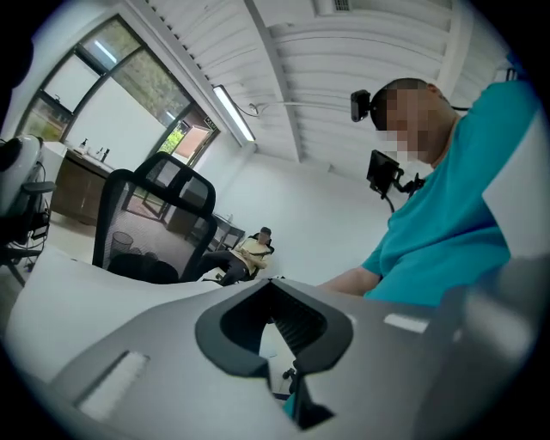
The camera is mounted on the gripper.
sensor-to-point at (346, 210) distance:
211 centimetres
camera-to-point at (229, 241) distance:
229 centimetres
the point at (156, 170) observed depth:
37 centimetres
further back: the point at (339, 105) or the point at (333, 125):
the point at (333, 125)
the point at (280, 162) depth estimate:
289 centimetres
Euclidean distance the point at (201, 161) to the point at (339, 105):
279 centimetres
